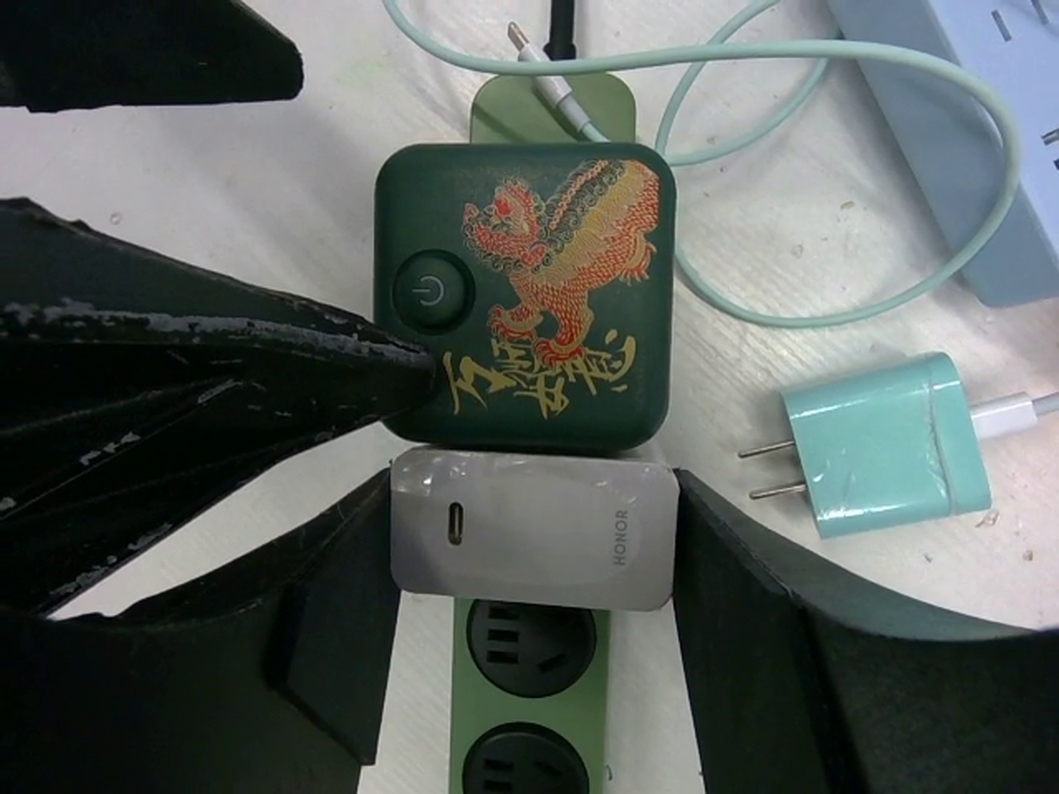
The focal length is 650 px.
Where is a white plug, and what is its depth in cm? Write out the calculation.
Location: (487, 525)
Edges: (391, 521), (674, 537)
Span in the image = sqrt((674 - 391)**2 + (537 - 521)**2) = 283 px
Physical span ~ 5.4 cm
Depth = focal length * physical span / span in the image = 650 * 5.4 / 283 = 12.4 cm
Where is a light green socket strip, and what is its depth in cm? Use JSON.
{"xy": [508, 114], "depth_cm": 17.5}
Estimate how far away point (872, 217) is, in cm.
18.9
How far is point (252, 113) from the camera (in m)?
0.219
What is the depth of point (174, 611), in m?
0.070
